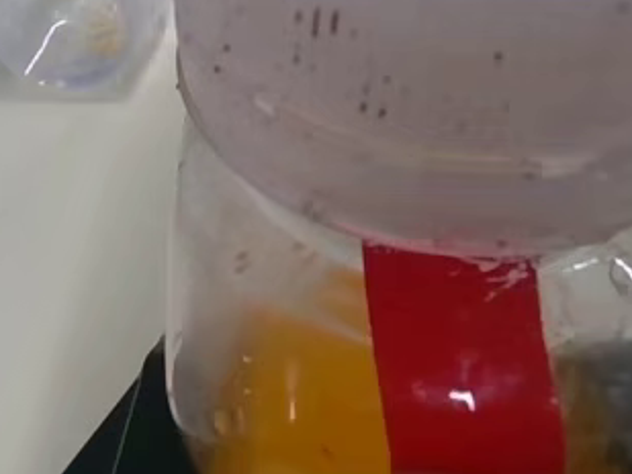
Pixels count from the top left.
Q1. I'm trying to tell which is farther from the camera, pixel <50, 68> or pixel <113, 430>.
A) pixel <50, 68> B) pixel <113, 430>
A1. A

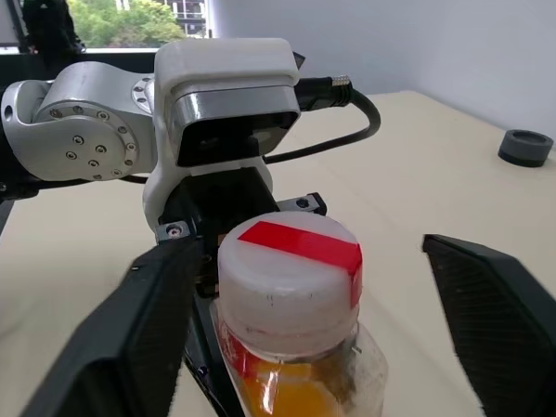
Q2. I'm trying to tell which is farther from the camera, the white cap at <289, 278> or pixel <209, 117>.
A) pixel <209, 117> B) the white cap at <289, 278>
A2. A

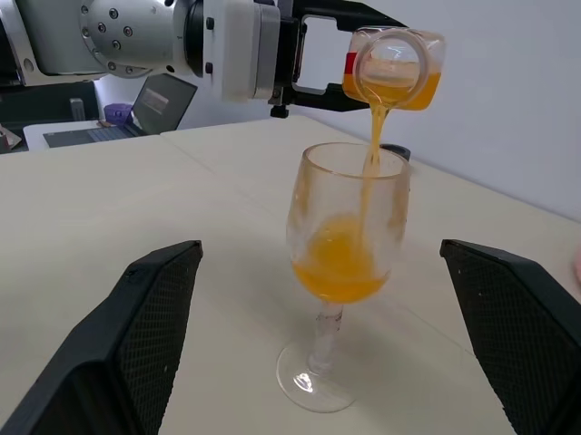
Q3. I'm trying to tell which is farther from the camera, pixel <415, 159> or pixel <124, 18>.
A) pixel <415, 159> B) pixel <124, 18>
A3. A

